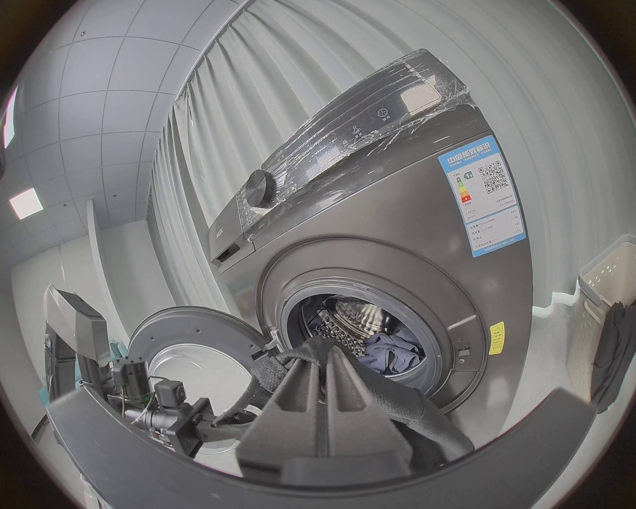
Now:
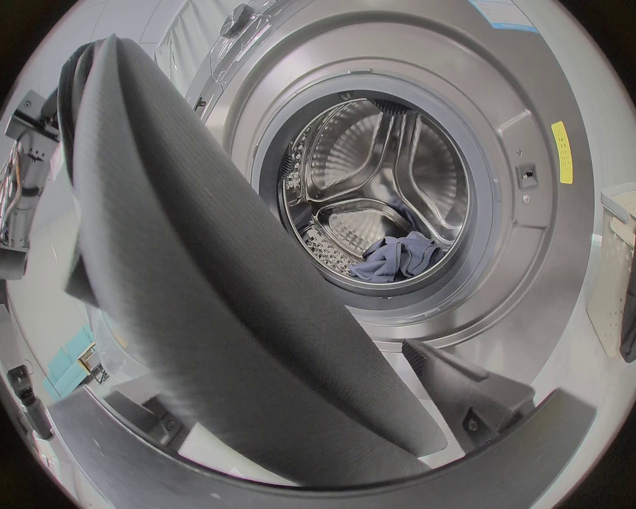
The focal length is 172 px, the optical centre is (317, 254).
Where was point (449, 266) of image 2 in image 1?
[416, 376]
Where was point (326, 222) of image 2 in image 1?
[333, 309]
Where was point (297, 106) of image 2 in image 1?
[316, 293]
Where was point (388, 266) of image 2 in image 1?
[379, 364]
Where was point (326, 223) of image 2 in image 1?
[333, 309]
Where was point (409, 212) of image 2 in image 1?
hidden
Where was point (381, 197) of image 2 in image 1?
hidden
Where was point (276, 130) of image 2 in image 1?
[300, 299]
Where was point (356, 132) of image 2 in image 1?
hidden
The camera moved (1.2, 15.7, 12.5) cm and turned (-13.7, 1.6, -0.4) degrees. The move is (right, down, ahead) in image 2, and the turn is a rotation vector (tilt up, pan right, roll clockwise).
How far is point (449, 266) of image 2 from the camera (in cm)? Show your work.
Same point in image 1: (416, 376)
Lens distortion: too large to triangulate
Depth by eye ~ 20.4 cm
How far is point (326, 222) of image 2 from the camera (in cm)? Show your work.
Same point in image 1: (333, 309)
Lens distortion: small
Corrected for the turn = (333, 309) rotated by (13.7, -1.6, 0.4) degrees = (327, 266)
Shift in y = 266 - 222 = 44 px
Pixels from centre = 266 - 254 = 12 px
Depth = (focal length * move down - pixels from centre * move ahead) / shift = (172 * 15.7 - 12 * 12.5) / 44 = (2700.4 - 150) / 44 = 2550.4 / 44 = 58.0 cm
